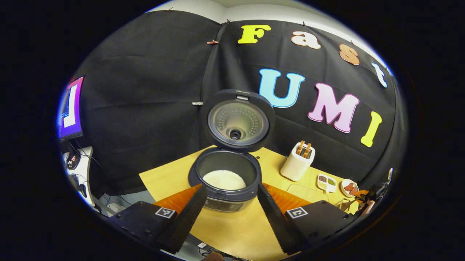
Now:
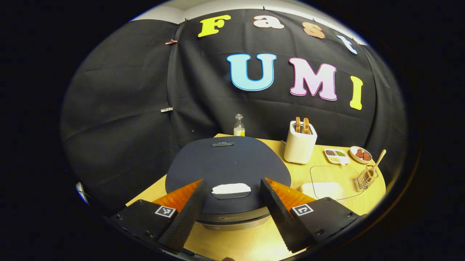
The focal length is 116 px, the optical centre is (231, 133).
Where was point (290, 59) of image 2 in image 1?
[317, 84]
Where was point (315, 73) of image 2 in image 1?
[337, 102]
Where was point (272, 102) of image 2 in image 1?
[288, 120]
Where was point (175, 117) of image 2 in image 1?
[203, 112]
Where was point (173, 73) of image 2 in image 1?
[210, 72]
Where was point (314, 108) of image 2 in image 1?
[325, 135]
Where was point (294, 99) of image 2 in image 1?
[309, 123]
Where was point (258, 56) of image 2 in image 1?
[288, 74]
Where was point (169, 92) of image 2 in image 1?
[203, 89]
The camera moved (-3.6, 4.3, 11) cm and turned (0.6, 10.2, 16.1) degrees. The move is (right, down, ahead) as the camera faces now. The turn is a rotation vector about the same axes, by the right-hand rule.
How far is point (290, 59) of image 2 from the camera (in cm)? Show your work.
Match in image 1: (317, 84)
Lens distortion: too large to triangulate
Depth by eye: about 52.0 cm
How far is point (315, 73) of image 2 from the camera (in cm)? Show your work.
Match in image 1: (337, 102)
Lens distortion: too large to triangulate
Depth by eye: about 49.9 cm
